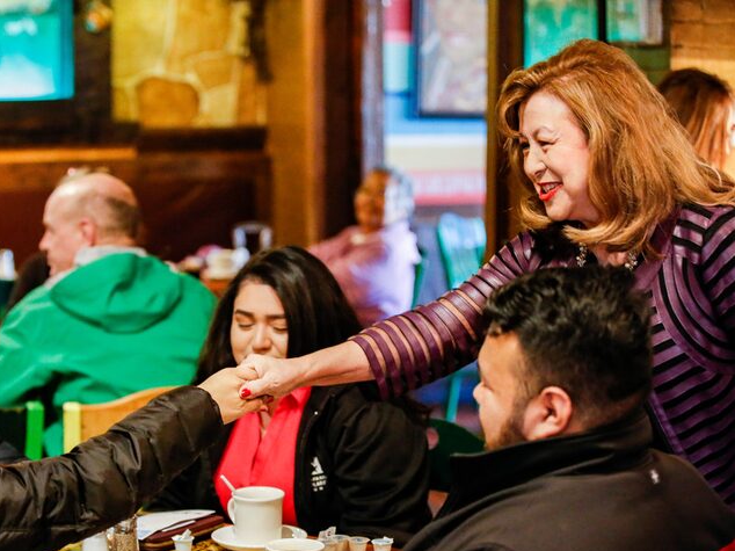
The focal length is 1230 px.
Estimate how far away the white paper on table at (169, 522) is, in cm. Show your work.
Endpoints: (137, 537), (214, 510)
Real size ≈ 17.2 cm
Apparent size = sqrt((214 - 137)^2 + (537 - 510)^2) = 82 px
Distance = focal length * real size / apparent size = 1230 * 17.2 / 82 = 258.0 cm
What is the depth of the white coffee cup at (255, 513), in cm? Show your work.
Endpoints: (255, 486), (255, 546)
Real size ≈ 11.8 cm
Apparent size = 546 - 486 = 60 px
Distance = focal length * real size / apparent size = 1230 * 11.8 / 60 = 241.9 cm
